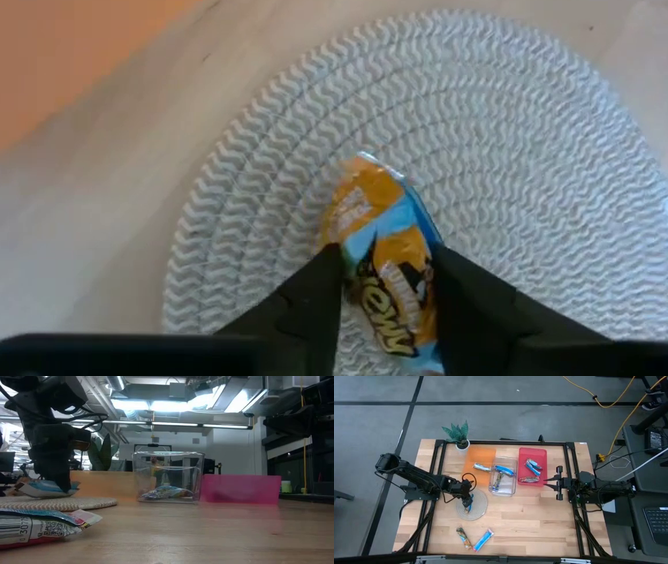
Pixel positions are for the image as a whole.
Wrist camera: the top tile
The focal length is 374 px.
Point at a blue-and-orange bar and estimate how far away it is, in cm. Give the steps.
Pixel: (391, 260)
Edges: (351, 300), (440, 241)
Span in pixels = √((440 - 351)² + (300 - 241)²) = 107 px
Real span ≈ 2.9 cm
Distance from the camera = focal length × real span / span in pixels = 374 × 2.9 / 107 = 10.1 cm
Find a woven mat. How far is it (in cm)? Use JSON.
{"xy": [539, 156], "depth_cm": 14.3}
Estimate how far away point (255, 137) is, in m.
0.117
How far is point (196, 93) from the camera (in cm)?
11.5
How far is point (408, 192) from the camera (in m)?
0.100
